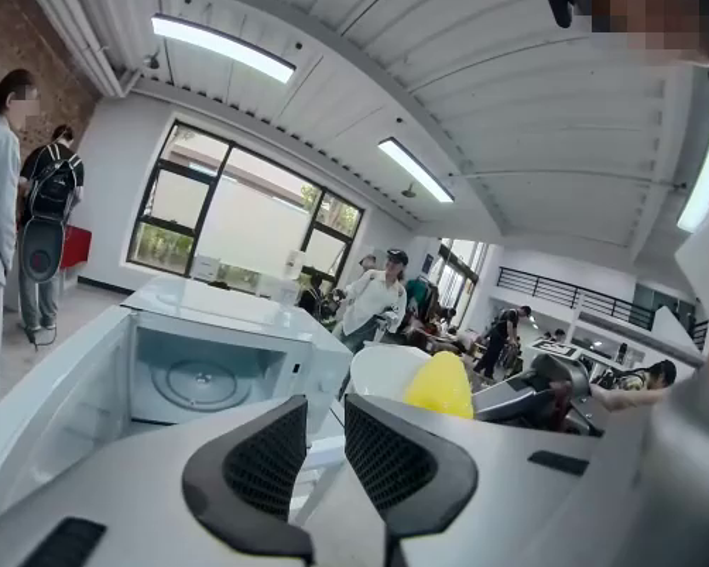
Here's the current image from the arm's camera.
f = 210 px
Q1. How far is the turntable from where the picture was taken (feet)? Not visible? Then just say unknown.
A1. 1.3

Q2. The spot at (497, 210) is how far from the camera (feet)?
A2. 9.0

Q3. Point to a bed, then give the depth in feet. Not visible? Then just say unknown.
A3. unknown

